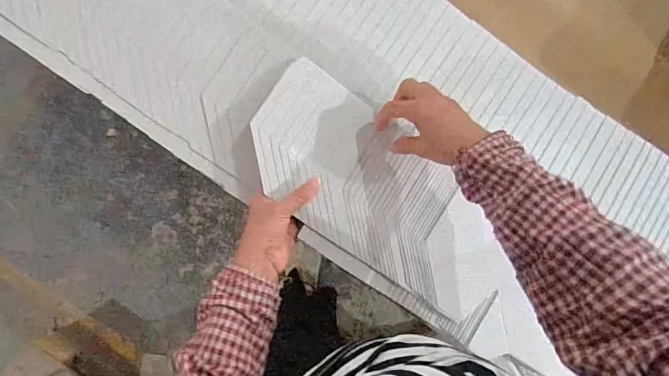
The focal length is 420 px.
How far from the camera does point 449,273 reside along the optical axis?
520mm

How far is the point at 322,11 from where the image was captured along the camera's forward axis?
0.541m

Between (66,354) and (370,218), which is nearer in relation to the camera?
(370,218)

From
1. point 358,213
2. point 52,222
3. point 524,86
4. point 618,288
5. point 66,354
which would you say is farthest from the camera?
point 52,222

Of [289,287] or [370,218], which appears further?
[289,287]

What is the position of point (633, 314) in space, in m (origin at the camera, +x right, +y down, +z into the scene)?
(0.224, 0.095, 0.312)

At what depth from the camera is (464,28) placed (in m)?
0.567

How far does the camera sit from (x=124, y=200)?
129.5 cm

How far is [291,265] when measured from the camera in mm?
1261

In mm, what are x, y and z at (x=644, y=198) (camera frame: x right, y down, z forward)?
(439, 15, 590)

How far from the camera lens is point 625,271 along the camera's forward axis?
12.77 inches

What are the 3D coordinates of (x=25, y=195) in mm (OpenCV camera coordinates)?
(-965, 25, 1301)

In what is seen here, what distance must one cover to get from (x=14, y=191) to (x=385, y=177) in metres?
1.325

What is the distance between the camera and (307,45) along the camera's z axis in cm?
53.2

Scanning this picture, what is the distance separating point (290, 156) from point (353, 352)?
22.7cm

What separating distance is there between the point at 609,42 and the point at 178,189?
1142mm

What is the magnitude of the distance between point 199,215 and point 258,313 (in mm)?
949

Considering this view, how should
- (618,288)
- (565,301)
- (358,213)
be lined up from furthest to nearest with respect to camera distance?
(358,213)
(565,301)
(618,288)

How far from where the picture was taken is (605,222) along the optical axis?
0.351m

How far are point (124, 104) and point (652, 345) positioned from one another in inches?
22.03

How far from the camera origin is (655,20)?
59.0cm

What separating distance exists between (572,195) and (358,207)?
0.230 metres

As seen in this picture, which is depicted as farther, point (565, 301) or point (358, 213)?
point (358, 213)
